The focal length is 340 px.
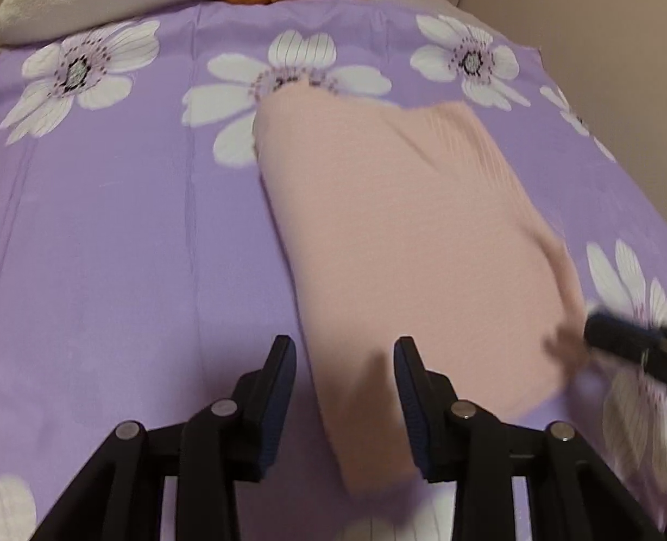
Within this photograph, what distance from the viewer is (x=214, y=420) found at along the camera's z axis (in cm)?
7.2

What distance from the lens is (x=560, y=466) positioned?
0.169ft

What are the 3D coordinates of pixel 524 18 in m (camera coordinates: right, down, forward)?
(0.676, -0.911, 0.792)

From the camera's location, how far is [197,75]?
0.306 m

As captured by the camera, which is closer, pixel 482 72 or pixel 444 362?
pixel 444 362

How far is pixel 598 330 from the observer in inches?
5.21

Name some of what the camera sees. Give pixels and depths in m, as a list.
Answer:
- purple flowered bedspread [104,260]: 0.173 m
- folded pink striped garment [403,244]: 0.184 m

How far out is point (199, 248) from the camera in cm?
18.9

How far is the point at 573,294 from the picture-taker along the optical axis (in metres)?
0.188

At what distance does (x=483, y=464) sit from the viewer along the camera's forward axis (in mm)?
56

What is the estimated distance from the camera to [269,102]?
0.218 m

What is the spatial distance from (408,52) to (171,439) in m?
0.514

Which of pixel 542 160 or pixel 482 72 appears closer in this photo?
pixel 542 160

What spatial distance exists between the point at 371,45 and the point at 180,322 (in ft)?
1.396

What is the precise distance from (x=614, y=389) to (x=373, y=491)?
20.1 cm

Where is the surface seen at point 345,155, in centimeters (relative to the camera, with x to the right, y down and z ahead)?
(0.7, -7.2, 20.0)

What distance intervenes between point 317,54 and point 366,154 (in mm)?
266
